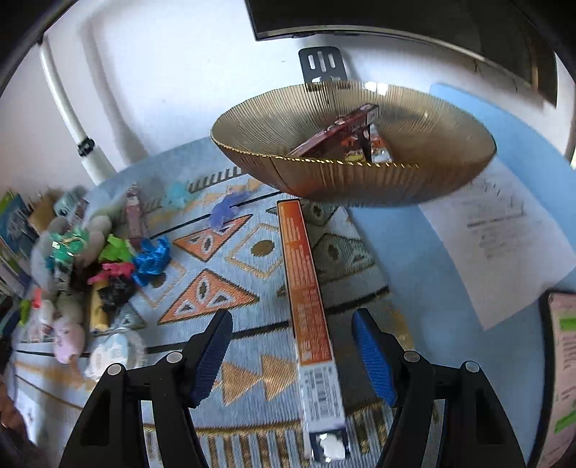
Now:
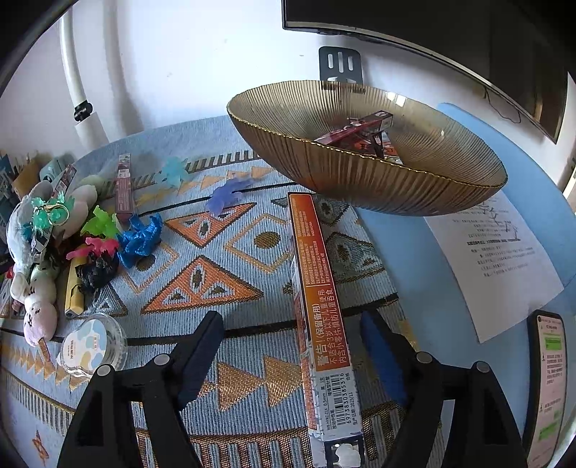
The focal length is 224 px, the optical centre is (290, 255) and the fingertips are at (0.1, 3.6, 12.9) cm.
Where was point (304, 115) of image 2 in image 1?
[294, 120]
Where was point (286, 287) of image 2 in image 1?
[280, 291]
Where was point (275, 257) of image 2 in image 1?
[270, 263]
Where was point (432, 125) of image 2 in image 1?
[420, 109]
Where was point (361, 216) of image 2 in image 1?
[352, 214]
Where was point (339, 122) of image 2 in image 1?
[330, 121]
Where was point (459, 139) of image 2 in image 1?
[448, 119]
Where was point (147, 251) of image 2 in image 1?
[158, 270]
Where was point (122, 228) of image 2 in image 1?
[136, 252]
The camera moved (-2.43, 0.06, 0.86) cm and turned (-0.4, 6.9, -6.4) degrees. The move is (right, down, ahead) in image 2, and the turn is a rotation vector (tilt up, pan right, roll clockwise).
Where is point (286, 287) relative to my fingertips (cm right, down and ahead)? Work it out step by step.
Match in image 1: (280, 291)
Lens distortion: small
Without the rotation = (280, 291) rotated by (0.4, -6.9, 6.4) degrees = (249, 287)
Parallax in x = 249 - 286 = -37 px
Pixels from centre = 249 - 290 = -41 px
Depth = (focal length * move right - pixels from centre * move ahead) / parallax = (224 * (-2.43) - (-41) * 0.86) / (-37) = (-544.32 - (-35.26)) / (-37) = -509.06 / (-37) = 13.8 cm
Right of the camera = (x - centre x) * depth / focal length = (286 - 290) * 13.8 / 224 = -0.2 cm
Down from the camera = (y - centre y) * depth / focal length = (287 - 255) * 13.8 / 224 = 2.0 cm
From the fingertips = (right, down, depth) - fingertips = (-0.2, 2.0, 13.8) - (0.1, 3.6, 12.9) = (-0.3, -1.6, 0.9) cm
If I closed now, would that point be between the fingertips? maybe
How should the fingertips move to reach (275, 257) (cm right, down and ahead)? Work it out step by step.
Match in image 1: (270, 263)
Lens distortion: small
Without the rotation = (270, 263) rotated by (0.4, -6.9, 6.4) degrees = (242, 258)
Parallax in x = 242 - 275 = -33 px
Pixels from centre = 242 - 290 = -48 px
Depth = (focal length * move right - pixels from centre * move ahead) / parallax = (224 * (-2.43) - (-48) * 0.86) / (-33) = (-544.32 - (-41.28)) / (-33) = -503.04 / (-33) = 15.2 cm
Right of the camera = (x - centre x) * depth / focal length = (275 - 290) * 15.2 / 224 = -1.0 cm
Down from the camera = (y - centre y) * depth / focal length = (257 - 255) * 15.2 / 224 = 0.1 cm
From the fingertips = (right, down, depth) - fingertips = (-1.0, 0.1, 15.2) - (0.1, 3.6, 12.9) = (-1.1, -3.5, 2.3) cm
If I closed now, would that point be between the fingertips? no
